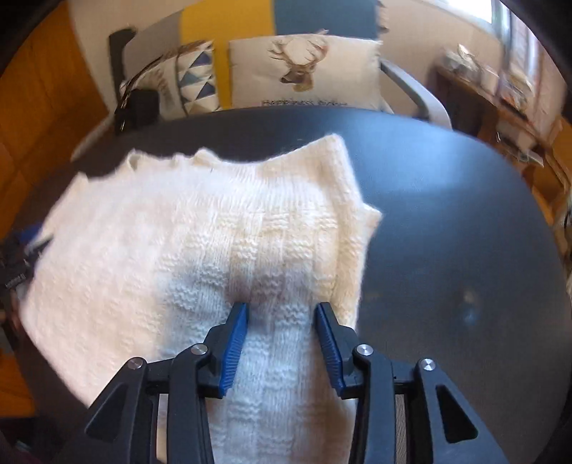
(1) Tell me the distance between the camera and the deer pillow at <304, 67>.
(a) 499 mm
(b) 979 mm
Solution: (a)
(2) At what distance from the camera does the sweater at <200, 232> appear?
(a) 289 mm
(b) 150 mm
Solution: (b)
(3) Kindly provide the distance between the sweater at <200, 232> and the deer pillow at <304, 67>.
(a) 3176 mm
(b) 1100 mm
(c) 648 mm
(d) 1869 mm
Solution: (c)
(4) Depth of pixel <267, 177> from the viewer?
(a) 178 mm
(b) 292 mm
(c) 480 mm
(d) 787 mm
Solution: (a)
